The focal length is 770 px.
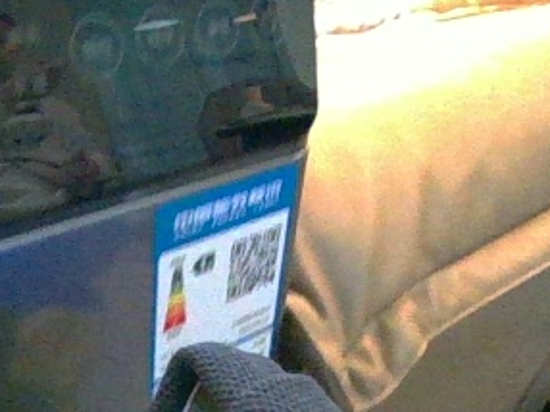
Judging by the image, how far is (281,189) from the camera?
0.943 feet

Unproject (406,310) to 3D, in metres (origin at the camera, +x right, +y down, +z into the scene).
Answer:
(0.070, 0.058, 0.435)

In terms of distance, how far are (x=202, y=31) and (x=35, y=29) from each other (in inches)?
2.33

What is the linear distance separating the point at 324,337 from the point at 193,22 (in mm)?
176

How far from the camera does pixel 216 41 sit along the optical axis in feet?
0.800

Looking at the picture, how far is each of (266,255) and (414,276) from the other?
174 millimetres

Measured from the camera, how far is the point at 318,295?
0.384 metres

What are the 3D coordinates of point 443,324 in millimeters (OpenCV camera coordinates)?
(94, 68, 458)

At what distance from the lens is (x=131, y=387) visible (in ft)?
0.882

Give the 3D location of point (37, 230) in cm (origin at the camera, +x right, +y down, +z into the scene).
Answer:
(-6.7, 0.7, 20.9)

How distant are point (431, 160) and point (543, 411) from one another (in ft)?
1.224

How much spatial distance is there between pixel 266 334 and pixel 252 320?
16 millimetres

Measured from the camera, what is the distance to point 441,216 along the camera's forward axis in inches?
18.64

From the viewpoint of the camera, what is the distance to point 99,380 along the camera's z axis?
255 mm

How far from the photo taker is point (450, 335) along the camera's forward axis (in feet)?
1.715

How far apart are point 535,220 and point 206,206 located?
358 mm

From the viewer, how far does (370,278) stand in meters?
0.417

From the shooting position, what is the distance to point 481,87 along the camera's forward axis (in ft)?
1.861
